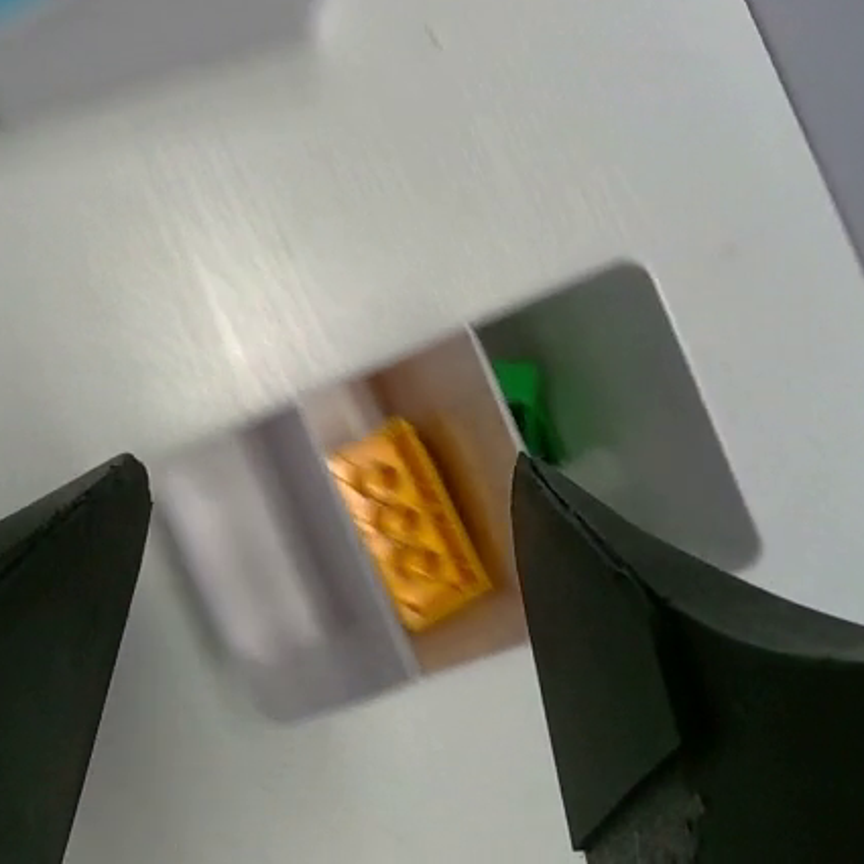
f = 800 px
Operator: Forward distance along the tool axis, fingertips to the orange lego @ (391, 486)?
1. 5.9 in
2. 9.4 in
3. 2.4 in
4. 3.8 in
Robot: 3. 2.4 in
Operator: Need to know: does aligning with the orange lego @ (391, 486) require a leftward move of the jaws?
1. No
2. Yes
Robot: 1. No
